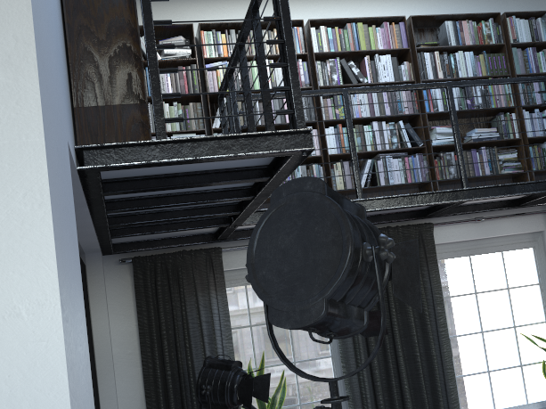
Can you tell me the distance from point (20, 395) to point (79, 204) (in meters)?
2.34

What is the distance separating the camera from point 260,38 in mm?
4007

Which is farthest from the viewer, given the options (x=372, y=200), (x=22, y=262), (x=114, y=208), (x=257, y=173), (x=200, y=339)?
(x=200, y=339)

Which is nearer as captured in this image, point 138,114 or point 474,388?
point 138,114

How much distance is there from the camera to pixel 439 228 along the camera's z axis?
671 centimetres

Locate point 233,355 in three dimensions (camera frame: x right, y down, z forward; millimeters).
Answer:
(-301, 1170, 6180)

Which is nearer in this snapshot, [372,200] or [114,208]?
[114,208]

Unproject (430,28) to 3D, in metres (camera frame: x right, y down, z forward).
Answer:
(1.41, -1.58, 7.00)

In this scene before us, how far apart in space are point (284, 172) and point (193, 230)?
7.90 feet

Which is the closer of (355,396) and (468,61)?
(355,396)

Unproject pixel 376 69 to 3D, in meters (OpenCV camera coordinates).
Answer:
(0.86, -1.13, 6.56)

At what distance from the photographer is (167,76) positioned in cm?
624

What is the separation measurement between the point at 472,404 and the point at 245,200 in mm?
3365

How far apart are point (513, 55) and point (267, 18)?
161 inches

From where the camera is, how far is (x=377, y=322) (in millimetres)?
2150

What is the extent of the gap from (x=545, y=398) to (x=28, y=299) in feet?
20.0

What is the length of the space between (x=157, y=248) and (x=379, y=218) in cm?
184

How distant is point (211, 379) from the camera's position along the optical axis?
17.7ft

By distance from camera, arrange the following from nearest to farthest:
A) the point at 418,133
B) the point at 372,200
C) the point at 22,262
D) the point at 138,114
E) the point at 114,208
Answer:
the point at 22,262 → the point at 138,114 → the point at 114,208 → the point at 372,200 → the point at 418,133

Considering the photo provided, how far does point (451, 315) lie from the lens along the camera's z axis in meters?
6.75

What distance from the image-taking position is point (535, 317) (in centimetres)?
688

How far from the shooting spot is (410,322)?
639 centimetres

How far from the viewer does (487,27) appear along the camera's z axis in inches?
269
